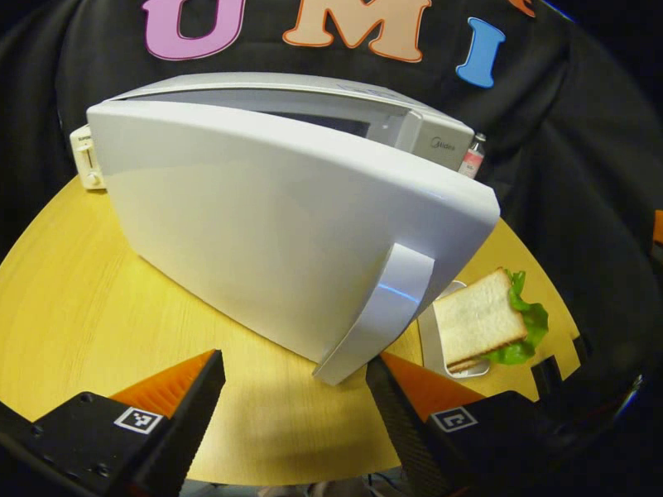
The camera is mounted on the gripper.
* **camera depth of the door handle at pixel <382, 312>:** 10.4 centimetres
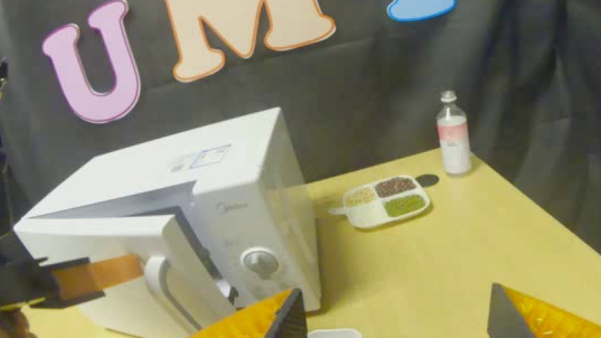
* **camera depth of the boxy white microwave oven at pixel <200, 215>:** 38.9 centimetres
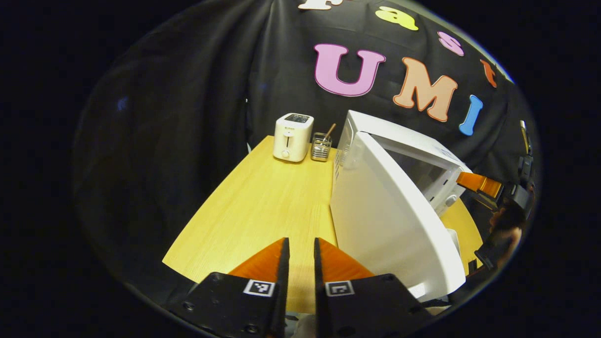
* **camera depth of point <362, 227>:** 22.1 centimetres
